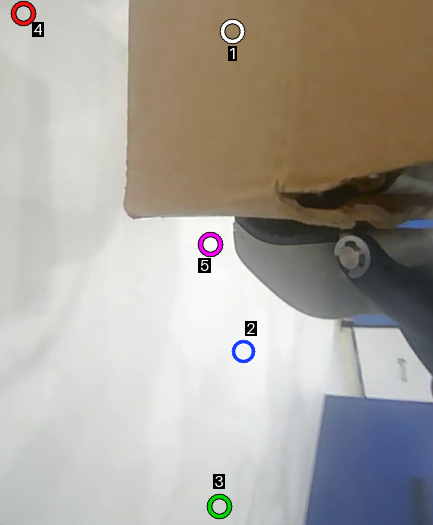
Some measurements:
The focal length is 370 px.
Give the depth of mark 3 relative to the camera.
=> 0.275 metres
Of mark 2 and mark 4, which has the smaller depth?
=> mark 4
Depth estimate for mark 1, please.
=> 0.084 metres
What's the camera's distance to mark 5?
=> 0.264 metres
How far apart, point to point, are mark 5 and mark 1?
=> 0.186 metres
